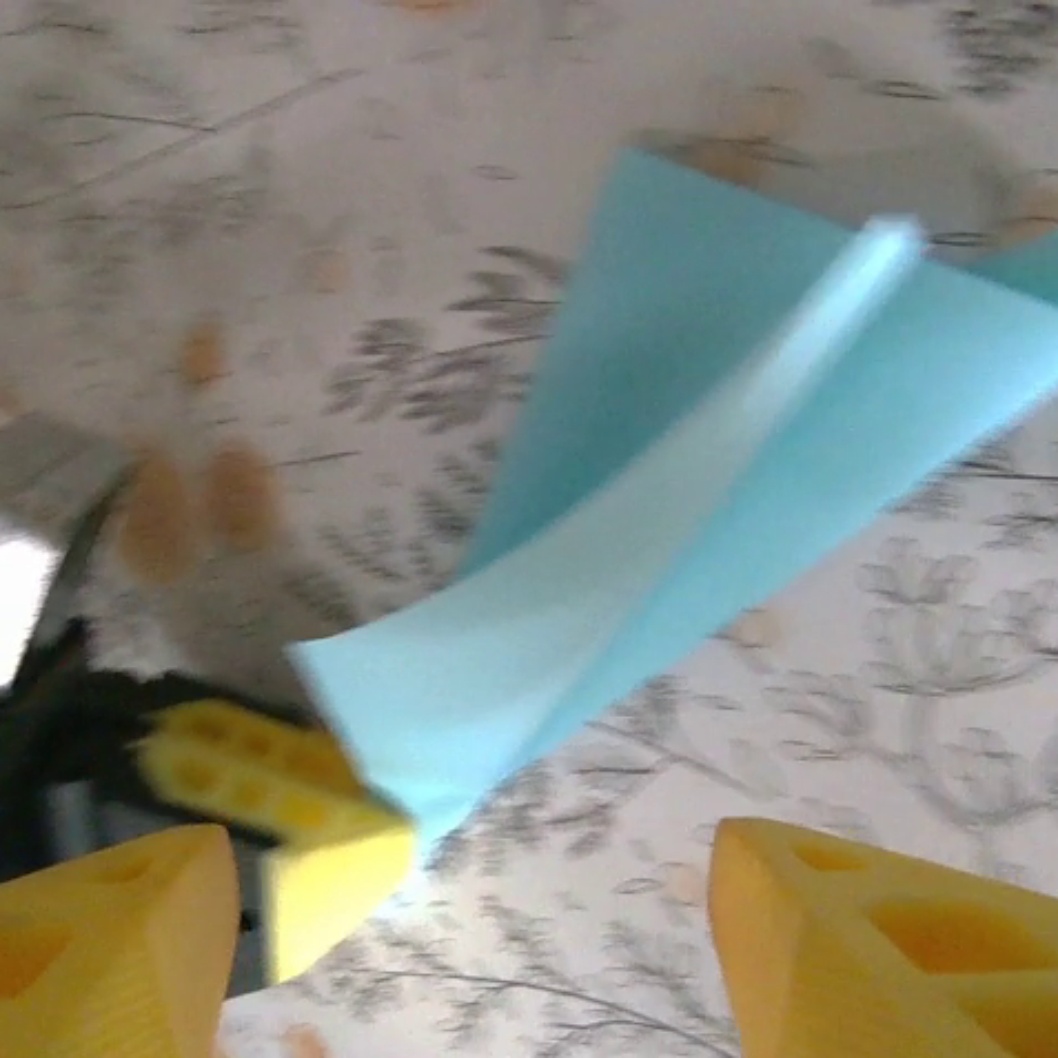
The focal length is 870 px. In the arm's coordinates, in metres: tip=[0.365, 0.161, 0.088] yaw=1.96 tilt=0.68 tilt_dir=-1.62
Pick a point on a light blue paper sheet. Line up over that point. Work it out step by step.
Light blue paper sheet: at (755, 378)
Spot straight below the gripper: (725, 668)
Offset right in the image ≈ 0.005 m
Offset up in the image ≈ 0.051 m
Image right, in the arm's axes = (cos(yaw), sin(yaw)) = (cos(1.96), sin(1.96)) = (-0.379, 0.925)
Image up, in the arm's axes = (-sin(yaw), cos(yaw)) = (-0.925, -0.379)
Move = offset right × image right + offset up × image up = 0.005 × (-0.379, 0.925) + 0.051 × (-0.925, -0.379) = (-0.049, -0.015) m
Target = tip + move = (0.365, 0.161) + (-0.049, -0.015) = (0.316, 0.146) m
Length of the move = √((-0.049)² + (-0.015)²) = 0.051 m
Lined up to begin with (within 0.02 m)? 0.051 ≥ 0.02, so no
